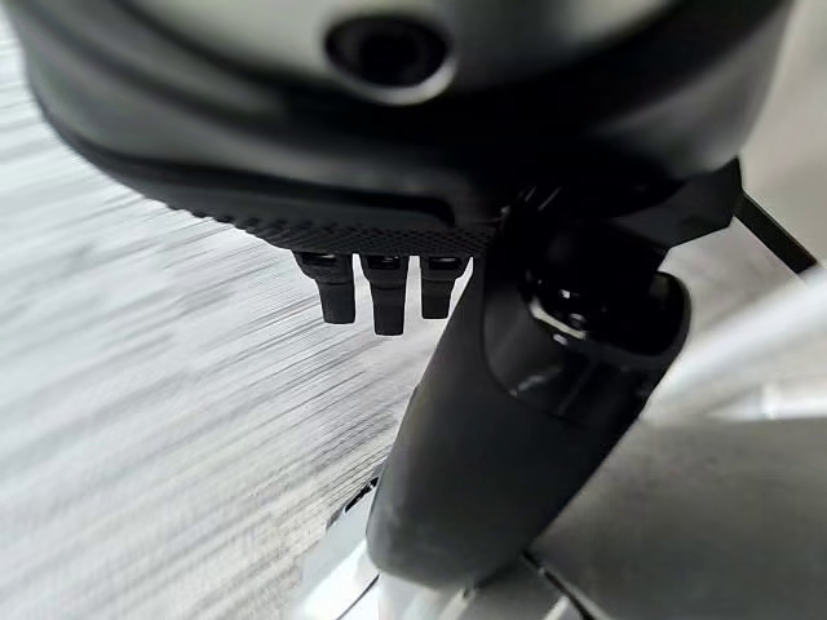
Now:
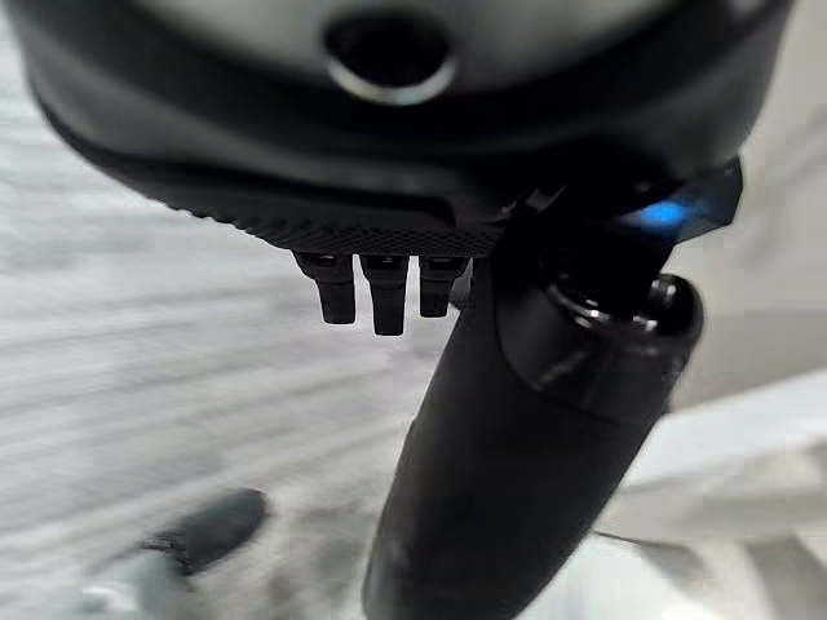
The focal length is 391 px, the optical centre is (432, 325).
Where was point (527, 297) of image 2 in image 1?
on the gripper
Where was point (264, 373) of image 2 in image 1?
[402, 343]
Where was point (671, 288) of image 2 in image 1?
on the gripper
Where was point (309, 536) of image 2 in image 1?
hidden
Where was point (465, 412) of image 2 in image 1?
on the gripper
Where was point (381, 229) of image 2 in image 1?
on the gripper
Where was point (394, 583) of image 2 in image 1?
on the gripper
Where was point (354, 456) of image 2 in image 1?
hidden
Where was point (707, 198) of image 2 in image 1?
on the gripper
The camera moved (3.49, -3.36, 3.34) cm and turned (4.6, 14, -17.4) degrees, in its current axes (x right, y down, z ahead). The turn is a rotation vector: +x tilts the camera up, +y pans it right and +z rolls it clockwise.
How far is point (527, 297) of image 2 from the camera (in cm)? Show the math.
Same point in image 1: it moves with the camera, so can't triangulate
Estimated depth ≈ 6.3 cm
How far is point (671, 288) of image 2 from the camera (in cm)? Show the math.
Same point in image 1: it moves with the camera, so can't triangulate
Estimated depth ≈ 6.2 cm
